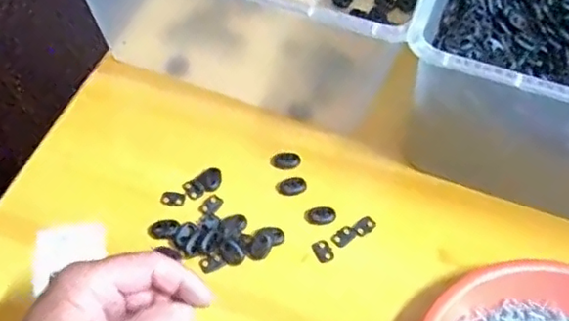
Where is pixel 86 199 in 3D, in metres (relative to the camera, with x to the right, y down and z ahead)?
(-0.156, 0.030, 0.478)

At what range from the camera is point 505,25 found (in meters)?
0.55

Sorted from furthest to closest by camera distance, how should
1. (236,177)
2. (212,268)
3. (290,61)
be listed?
(290,61)
(236,177)
(212,268)

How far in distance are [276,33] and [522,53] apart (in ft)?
0.75

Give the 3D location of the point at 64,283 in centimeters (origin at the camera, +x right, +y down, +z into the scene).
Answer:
(-12.5, 7.0, 34.7)

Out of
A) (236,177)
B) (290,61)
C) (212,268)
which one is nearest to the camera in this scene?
(212,268)

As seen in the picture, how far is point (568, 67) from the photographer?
1.819 feet

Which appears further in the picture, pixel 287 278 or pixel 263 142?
pixel 263 142

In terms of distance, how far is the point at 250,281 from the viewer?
1.471 ft

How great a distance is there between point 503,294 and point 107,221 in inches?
11.85

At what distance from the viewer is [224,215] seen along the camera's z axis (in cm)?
47.9

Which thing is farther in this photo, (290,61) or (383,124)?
(290,61)

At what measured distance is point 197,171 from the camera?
1.626 feet

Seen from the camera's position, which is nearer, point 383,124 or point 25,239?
point 25,239

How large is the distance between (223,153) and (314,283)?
0.13m

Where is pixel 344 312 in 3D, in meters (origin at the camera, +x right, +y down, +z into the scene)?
(0.044, 0.110, 0.442)

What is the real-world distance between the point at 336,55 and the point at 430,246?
0.679ft

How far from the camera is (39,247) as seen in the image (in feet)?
1.50

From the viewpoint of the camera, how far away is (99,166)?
0.49 m

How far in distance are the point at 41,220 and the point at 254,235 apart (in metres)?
0.16

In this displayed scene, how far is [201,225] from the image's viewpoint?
0.46m

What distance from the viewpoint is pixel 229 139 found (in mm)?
513
